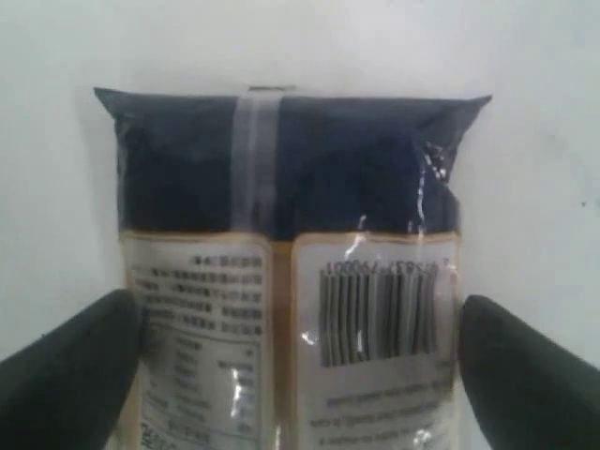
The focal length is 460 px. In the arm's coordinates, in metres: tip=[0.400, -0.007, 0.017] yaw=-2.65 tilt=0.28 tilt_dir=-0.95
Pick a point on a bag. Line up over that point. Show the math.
Bag: pixel (291, 222)
Going straight down, the gripper lands at: (296, 327)
Gap right in the picture: about -0.001 m
Gap up in the picture: about 0.029 m
Picture right, in the arm's axes = (cos(yaw), sin(yaw)) = (cos(-2.65), sin(-2.65)) = (-0.882, -0.472)
Picture up, in the arm's axes = (-sin(yaw), cos(yaw)) = (0.472, -0.882)
Move = gap right * picture right + gap up * picture up = -0.001 * (-0.882, -0.472) + 0.029 * (0.472, -0.882) = (0.015, -0.025) m
Goal = tip + move = (0.400, -0.007) + (0.015, -0.025) = (0.415, -0.032) m
Distance to move = sqrt(0.015^2 + (-0.025)^2) = 0.029 m
Lined up already (within 0.02 m)? 0.029 >= 0.02, so no
